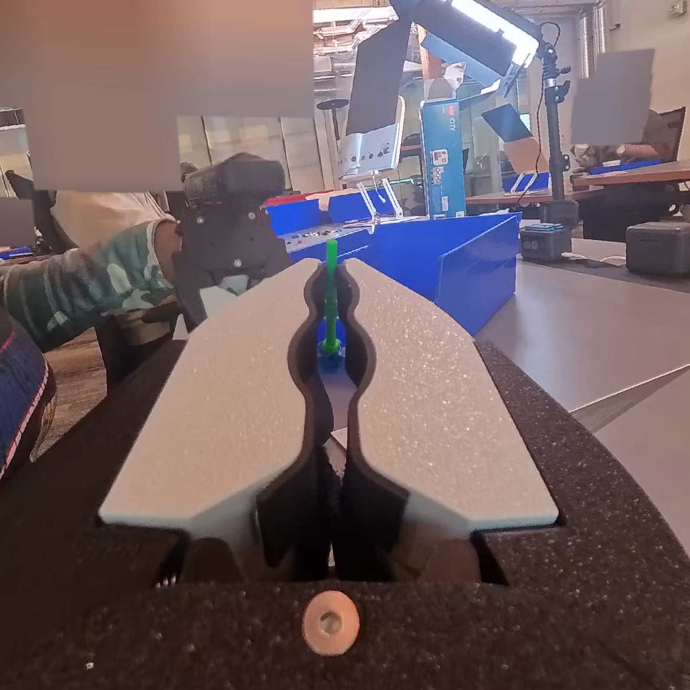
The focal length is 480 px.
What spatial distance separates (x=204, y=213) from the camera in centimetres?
34.9

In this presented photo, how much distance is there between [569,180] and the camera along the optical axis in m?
2.626

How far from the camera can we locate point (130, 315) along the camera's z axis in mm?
1113

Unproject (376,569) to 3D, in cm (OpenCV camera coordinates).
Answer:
(1.3, 9.6, 22.1)

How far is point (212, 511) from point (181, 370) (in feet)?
0.100

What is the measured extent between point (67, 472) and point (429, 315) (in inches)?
2.82

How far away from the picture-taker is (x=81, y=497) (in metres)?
0.068

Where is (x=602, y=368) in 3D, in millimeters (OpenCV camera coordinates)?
(202, 16, 381)

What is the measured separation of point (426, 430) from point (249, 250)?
308 millimetres

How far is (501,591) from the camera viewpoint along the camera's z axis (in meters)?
0.057

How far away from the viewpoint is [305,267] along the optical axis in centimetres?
11.8

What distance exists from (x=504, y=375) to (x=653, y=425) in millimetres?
267

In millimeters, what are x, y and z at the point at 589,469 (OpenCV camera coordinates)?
(36, 18, 74)

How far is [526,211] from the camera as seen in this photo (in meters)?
2.782

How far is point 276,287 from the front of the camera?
0.111m

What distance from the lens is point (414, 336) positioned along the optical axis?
0.098m
